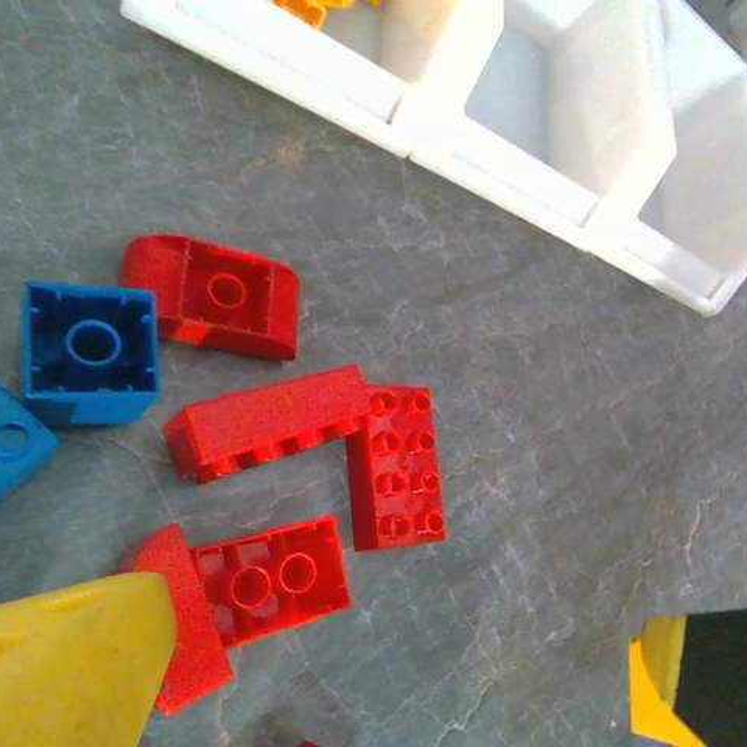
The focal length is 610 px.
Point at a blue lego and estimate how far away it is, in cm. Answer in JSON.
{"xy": [87, 338], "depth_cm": 17.0}
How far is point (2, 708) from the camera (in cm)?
6.5
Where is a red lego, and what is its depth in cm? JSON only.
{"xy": [226, 299], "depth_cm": 21.8}
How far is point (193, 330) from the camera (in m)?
0.21
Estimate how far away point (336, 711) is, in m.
0.22
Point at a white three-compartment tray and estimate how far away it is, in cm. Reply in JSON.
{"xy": [603, 117], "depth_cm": 34.9}
